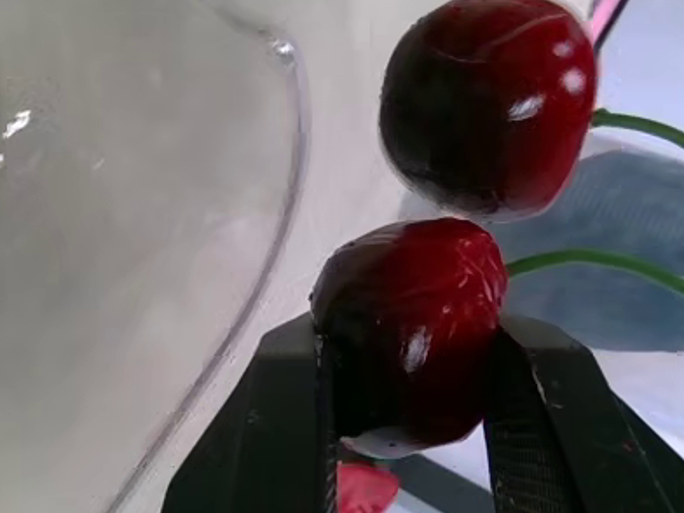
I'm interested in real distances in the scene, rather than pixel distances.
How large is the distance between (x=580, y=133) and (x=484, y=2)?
2.1cm

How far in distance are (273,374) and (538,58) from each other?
50mm

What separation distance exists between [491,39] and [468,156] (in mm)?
15

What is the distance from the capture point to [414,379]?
0.084 meters

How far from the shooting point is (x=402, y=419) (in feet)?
0.281

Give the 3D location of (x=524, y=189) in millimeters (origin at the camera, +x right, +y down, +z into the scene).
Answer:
(24, -9, 91)

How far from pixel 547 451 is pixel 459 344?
0.064 ft

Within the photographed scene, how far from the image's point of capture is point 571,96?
0.087 m

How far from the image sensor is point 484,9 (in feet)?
0.293

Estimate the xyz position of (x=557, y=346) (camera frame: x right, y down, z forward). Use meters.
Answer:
(0.025, 0.011, 0.080)

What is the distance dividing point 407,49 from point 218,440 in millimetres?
56

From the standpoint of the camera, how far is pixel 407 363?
8.3cm

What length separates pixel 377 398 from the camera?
0.085 metres

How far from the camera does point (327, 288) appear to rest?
9.1 cm

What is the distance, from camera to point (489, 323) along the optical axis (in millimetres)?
87

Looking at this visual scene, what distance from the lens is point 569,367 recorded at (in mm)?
76

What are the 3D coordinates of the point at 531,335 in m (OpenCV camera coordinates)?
(0.023, 0.010, 0.084)
